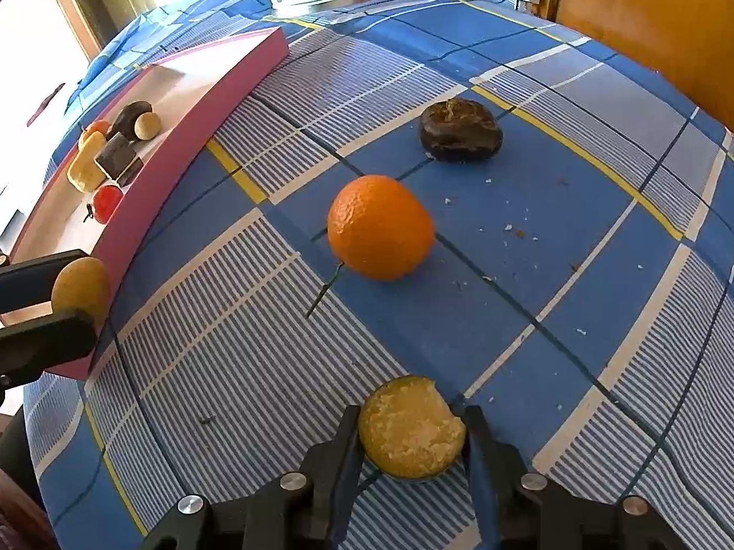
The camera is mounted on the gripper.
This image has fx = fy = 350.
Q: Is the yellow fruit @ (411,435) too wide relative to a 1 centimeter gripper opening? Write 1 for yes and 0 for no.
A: 1
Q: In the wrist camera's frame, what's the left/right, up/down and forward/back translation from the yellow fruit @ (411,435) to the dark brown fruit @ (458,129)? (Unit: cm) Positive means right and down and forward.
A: (2.3, -13.0, 5.1)
